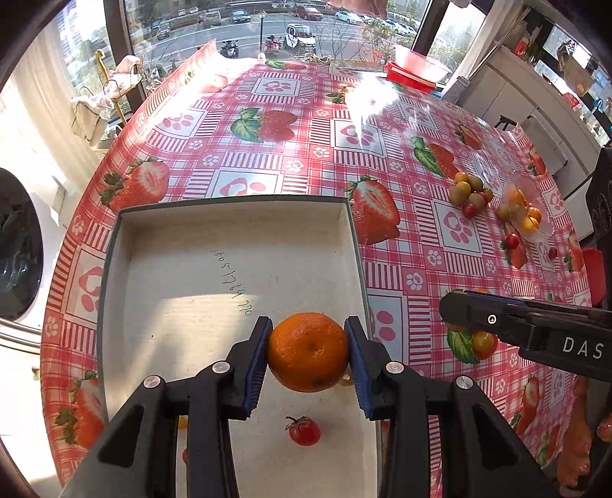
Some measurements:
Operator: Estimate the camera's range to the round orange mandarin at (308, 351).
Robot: 9.3 centimetres.
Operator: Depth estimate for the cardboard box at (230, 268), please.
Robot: 18.8 centimetres from the camera.
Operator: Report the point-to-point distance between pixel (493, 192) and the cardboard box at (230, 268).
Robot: It comes to 41.0 centimetres.
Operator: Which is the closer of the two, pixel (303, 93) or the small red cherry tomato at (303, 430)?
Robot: Should be the small red cherry tomato at (303, 430).
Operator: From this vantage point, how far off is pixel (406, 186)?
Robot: Its depth is about 25.8 centimetres.
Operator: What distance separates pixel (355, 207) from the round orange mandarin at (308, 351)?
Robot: About 17.6 centimetres.
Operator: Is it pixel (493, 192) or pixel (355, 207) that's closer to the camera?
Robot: Pixel (355, 207), it seems.
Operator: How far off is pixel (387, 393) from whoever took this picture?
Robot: Pixel (387, 393) sits about 6.9 centimetres away.
